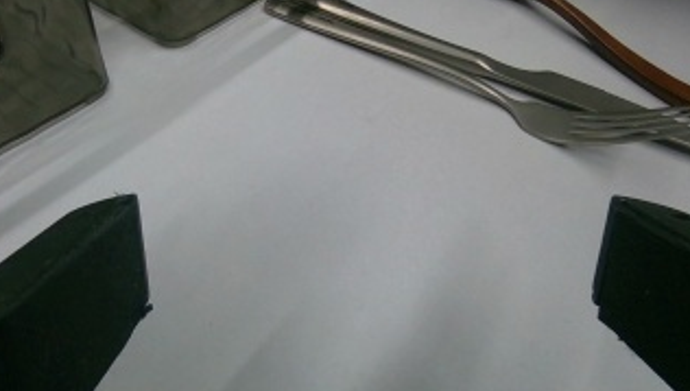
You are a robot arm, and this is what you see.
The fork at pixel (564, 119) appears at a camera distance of 208 mm.
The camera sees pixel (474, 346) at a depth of 143 mm.
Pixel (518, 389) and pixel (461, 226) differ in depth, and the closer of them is pixel (518, 389).
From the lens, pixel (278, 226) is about 160 mm away.
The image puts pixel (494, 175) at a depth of 188 mm.
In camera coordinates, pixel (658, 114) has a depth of 211 mm.
